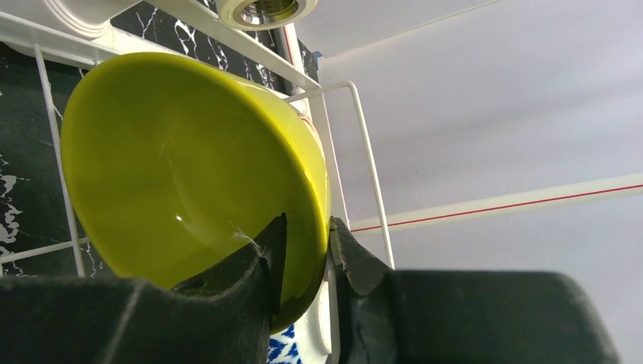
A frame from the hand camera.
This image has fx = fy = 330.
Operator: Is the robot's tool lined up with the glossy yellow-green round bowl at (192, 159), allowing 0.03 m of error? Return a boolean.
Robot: false
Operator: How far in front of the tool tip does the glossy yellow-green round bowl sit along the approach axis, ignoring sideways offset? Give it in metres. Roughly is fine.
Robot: 0.03
